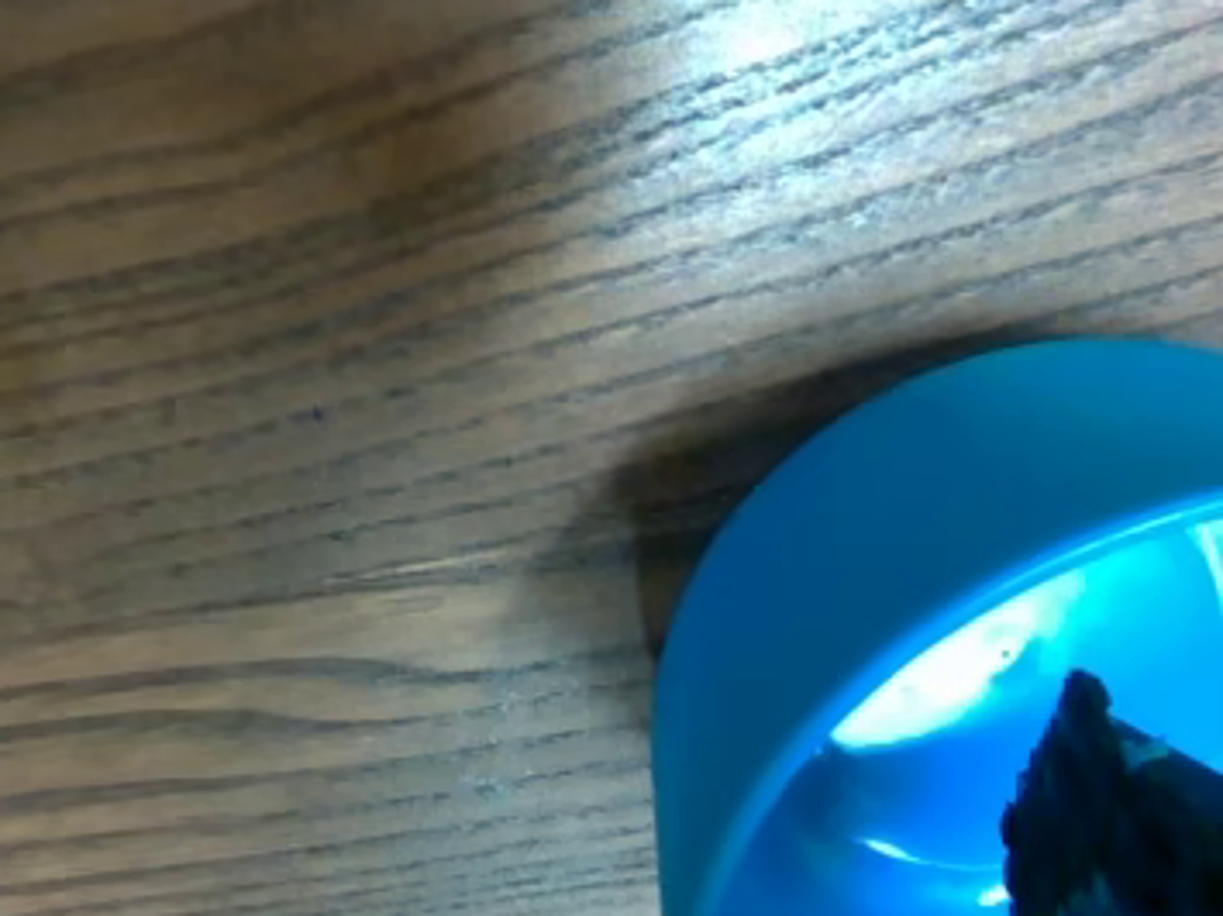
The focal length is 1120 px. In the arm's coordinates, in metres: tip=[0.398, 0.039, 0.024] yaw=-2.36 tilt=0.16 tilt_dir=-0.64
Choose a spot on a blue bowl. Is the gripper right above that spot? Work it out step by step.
Blue bowl: pixel (1121, 511)
Where the gripper would land: (508, 588)
Error right in the image: about 0.038 m
Error up in the image: about 0.031 m
Image right, in the arm's axes = (cos(yaw), sin(yaw)) = (cos(-2.36), sin(-2.36)) = (-0.710, -0.704)
Image up, in the arm's axes = (-sin(yaw), cos(yaw)) = (0.704, -0.710)
Move = error right * image right + error up * image up = 0.038 * (-0.710, -0.704) + 0.031 * (0.704, -0.710) = (-0.005, -0.049) m
New position = tip + move = (0.398, 0.039) + (-0.005, -0.049) = (0.393, -0.010) m
Distance to move = sqrt((-0.005)^2 + (-0.049)^2) = 0.049 m
Lined up (within 0.02 m)? 0.049 >= 0.02, so no
